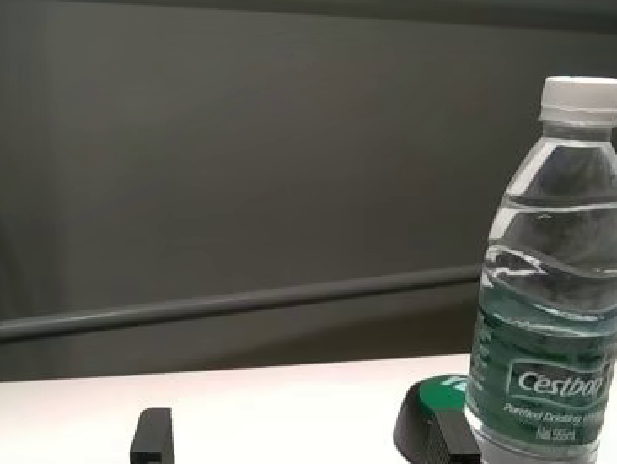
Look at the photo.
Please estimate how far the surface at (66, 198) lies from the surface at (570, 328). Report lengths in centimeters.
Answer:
69.6cm
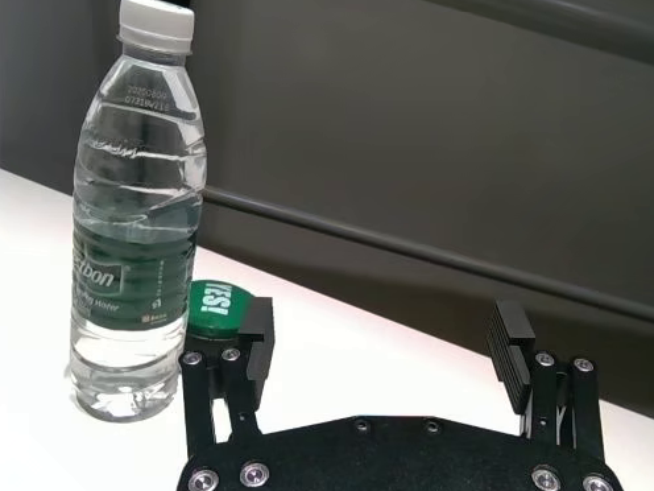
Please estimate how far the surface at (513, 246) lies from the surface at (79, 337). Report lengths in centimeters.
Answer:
78.2cm
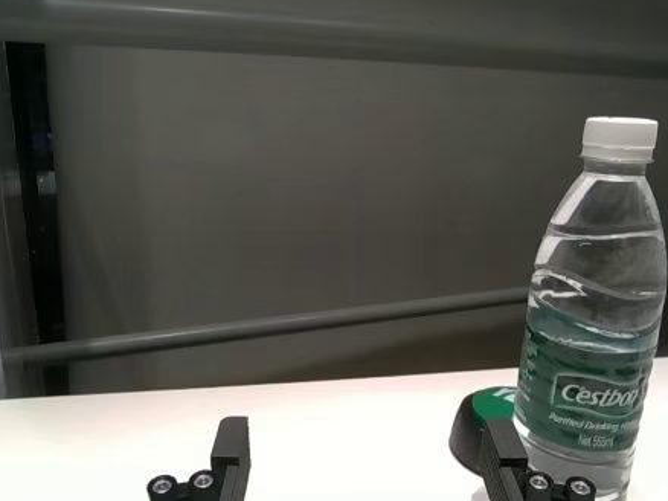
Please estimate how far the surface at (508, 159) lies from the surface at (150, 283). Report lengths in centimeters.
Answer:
62.9cm
